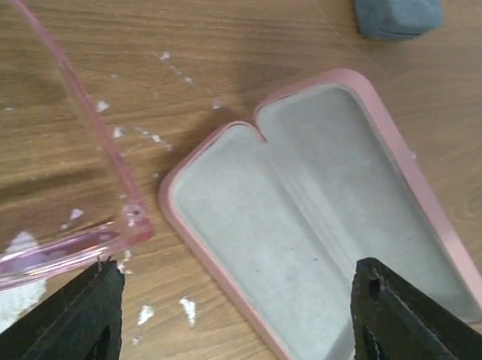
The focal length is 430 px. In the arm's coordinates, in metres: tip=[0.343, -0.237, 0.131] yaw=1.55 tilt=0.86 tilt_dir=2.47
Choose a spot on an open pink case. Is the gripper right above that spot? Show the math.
Open pink case: pixel (322, 197)
Going straight down, the gripper lands at: (86, 258)
Error right in the image ≈ 0.138 m
Error up in the image ≈ 0.030 m
Image right, in the arm's axes = (cos(yaw), sin(yaw)) = (cos(1.55), sin(1.55)) = (0.021, 1.000)
Image up, in the arm's axes = (-sin(yaw), cos(yaw)) = (-1.000, 0.021)
Move = error right · image right + error up · image up = 0.138 · (0.021, 1.000) + 0.030 · (-1.000, 0.021) = (-0.027, 0.139) m
Target = tip + move = (0.343, -0.237) + (-0.027, 0.139) = (0.316, -0.098) m
Distance to move = √((-0.027)² + 0.139²) = 0.142 m
Lined up (within 0.02 m)? 0.142 ≥ 0.02, so no
